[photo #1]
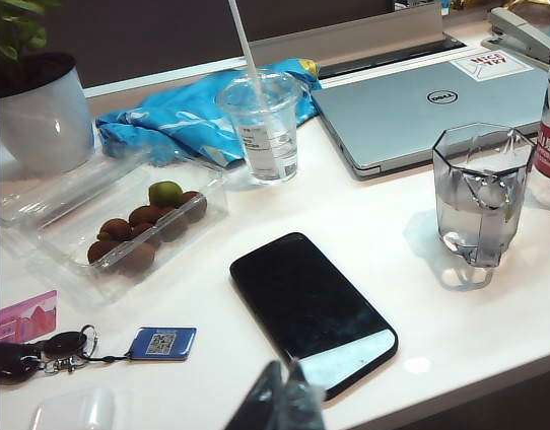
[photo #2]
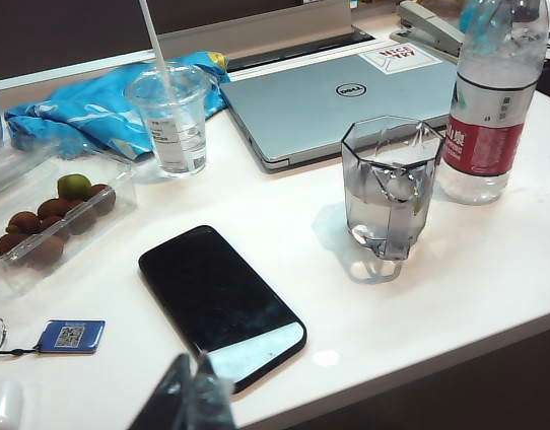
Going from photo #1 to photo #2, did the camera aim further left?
no

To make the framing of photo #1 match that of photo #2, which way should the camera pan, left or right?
right

